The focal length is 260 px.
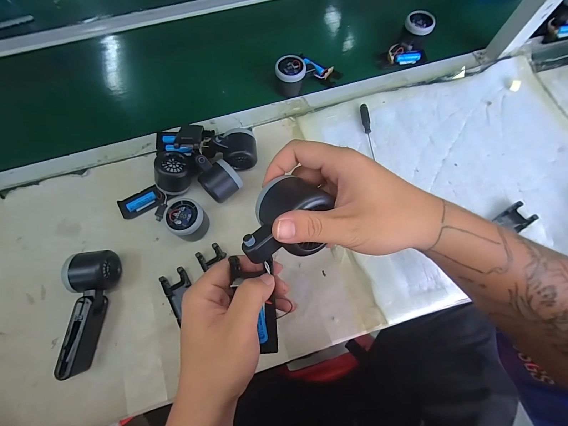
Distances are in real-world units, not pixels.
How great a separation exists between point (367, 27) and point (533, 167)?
1.933 feet

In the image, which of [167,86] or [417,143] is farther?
[167,86]

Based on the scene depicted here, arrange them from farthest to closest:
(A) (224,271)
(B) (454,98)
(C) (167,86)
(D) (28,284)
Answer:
(C) (167,86) → (B) (454,98) → (D) (28,284) → (A) (224,271)

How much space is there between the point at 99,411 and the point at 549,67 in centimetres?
100.2

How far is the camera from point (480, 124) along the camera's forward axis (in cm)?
50.6

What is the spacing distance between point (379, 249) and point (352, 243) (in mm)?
24

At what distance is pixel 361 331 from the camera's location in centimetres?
39.8

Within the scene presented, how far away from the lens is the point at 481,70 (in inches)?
21.48

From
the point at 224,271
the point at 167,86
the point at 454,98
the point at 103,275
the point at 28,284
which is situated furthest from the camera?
the point at 167,86

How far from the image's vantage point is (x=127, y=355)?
386 mm

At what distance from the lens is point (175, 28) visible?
1217mm

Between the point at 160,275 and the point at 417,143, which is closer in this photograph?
the point at 160,275

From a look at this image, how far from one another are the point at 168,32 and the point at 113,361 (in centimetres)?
135.7

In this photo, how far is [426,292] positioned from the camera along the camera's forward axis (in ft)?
1.333

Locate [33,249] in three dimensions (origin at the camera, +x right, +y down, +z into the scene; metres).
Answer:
(-0.411, 0.060, 0.432)

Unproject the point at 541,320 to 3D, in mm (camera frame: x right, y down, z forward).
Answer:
(197, 83, 202)

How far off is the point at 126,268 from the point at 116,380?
15.8cm

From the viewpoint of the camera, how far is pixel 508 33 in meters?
0.519

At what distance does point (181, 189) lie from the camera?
17.95 inches

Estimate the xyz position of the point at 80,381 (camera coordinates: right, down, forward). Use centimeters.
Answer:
(-28.8, 23.8, 37.3)

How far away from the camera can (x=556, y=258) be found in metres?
0.195

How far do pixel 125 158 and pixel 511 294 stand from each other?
1.903ft

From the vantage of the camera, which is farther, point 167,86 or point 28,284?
point 167,86
